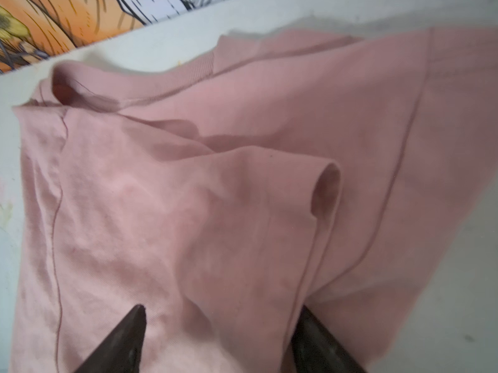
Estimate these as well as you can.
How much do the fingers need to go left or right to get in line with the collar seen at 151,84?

Close to 4.4 cm to the left.

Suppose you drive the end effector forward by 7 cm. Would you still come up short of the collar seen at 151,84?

yep

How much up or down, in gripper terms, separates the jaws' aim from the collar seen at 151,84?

Should be 8.6 cm up.

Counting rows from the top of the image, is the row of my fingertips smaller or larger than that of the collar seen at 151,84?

The row number is larger for the fingertips.

